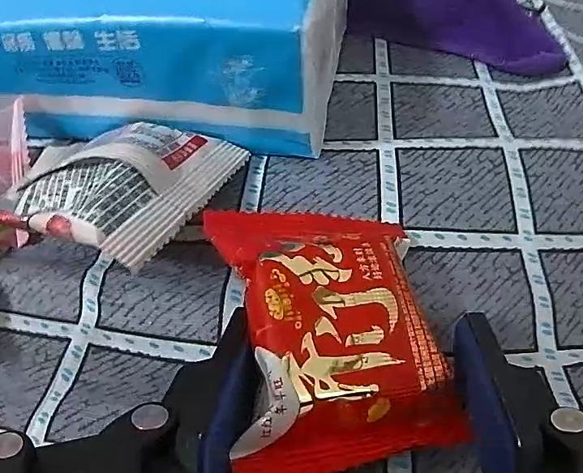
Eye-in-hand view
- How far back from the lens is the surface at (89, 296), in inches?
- Somewhere near 5.4 in.
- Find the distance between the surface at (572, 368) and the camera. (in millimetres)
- 113 mm, roughly.
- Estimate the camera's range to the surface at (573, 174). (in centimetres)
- 15.0 cm from the camera.
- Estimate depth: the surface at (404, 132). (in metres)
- 0.171 m.
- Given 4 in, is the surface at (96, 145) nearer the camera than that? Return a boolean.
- false
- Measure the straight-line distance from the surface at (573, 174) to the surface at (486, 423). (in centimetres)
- roughly 10.8 cm
